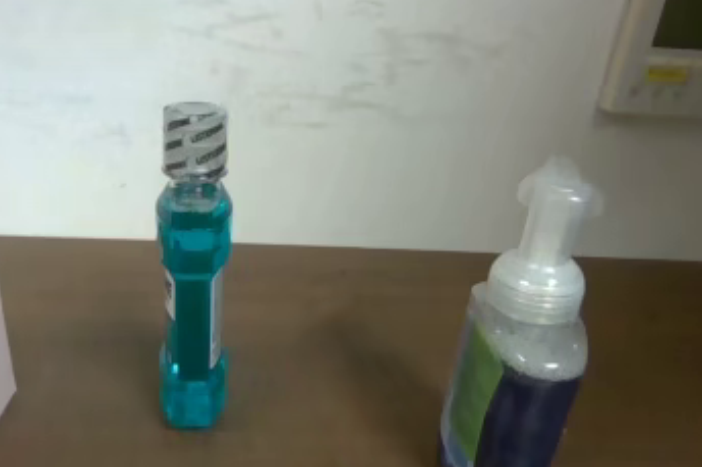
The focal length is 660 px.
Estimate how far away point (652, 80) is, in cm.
56.3
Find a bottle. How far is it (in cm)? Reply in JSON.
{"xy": [523, 351], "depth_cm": 29.5}
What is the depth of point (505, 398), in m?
0.30
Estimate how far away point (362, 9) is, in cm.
53.3
